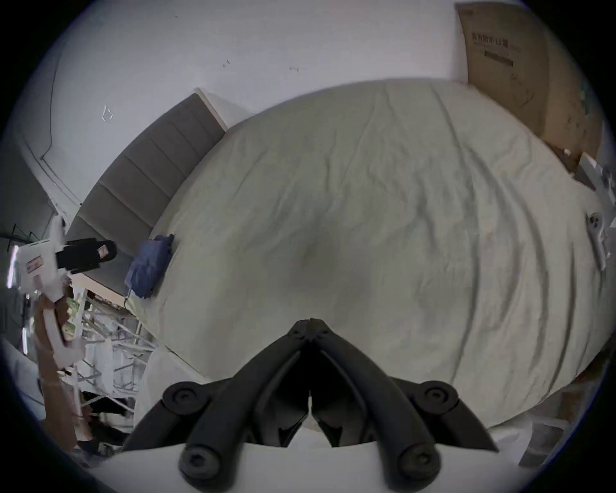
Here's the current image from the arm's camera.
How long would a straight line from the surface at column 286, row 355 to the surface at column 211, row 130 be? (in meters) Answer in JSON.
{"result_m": 1.247}
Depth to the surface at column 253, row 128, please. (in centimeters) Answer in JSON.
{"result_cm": 68.5}
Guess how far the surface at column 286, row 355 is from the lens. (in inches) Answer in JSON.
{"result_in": 2.8}
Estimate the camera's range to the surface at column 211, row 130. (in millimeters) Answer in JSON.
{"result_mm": 868}
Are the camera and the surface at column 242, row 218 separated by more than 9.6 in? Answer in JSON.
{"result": true}
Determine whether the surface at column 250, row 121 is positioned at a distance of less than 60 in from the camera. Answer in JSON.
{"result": true}
